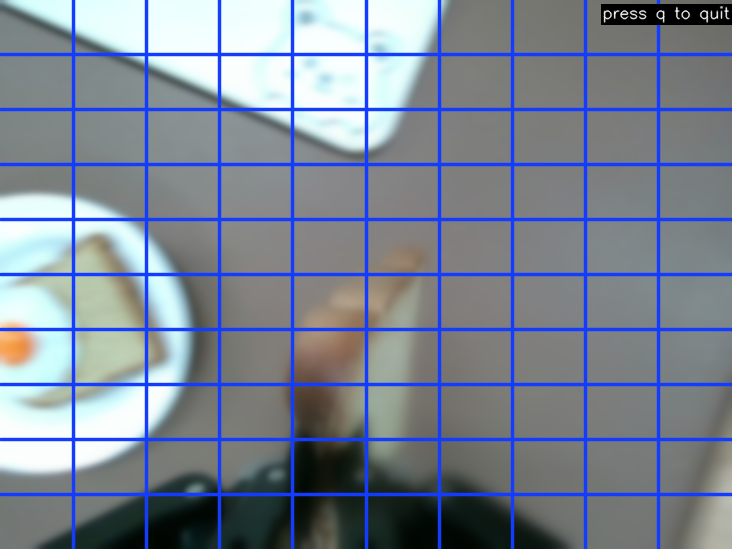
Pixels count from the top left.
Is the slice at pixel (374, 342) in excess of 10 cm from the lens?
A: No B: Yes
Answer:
B
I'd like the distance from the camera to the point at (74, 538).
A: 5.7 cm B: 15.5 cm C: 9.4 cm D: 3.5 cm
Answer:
C
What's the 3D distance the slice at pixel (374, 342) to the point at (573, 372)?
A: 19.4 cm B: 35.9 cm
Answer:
B
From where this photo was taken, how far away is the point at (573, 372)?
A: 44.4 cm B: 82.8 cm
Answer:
A
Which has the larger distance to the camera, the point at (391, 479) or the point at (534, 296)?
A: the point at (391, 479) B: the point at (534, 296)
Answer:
B
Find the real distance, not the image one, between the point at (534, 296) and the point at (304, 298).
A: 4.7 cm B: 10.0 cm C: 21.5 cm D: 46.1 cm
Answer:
C
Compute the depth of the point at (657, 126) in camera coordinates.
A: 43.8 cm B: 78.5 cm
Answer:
A
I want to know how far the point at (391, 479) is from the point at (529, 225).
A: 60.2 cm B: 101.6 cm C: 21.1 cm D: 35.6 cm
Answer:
D
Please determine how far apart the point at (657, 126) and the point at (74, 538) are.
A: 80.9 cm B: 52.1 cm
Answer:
B
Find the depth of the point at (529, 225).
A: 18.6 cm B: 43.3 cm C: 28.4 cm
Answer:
B
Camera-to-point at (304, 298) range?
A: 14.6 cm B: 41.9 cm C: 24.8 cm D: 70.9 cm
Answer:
B
